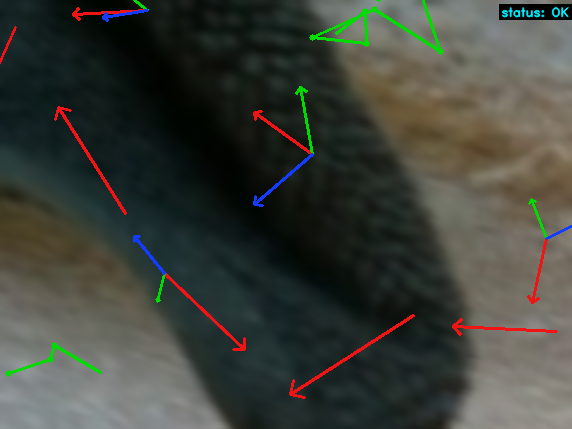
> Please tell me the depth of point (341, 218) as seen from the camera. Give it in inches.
4.7
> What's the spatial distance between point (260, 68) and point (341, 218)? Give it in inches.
0.7
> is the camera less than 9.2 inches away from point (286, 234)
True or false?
true
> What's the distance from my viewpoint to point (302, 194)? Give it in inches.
4.7
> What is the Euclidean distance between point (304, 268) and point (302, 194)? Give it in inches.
0.3
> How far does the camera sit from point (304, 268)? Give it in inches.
4.7
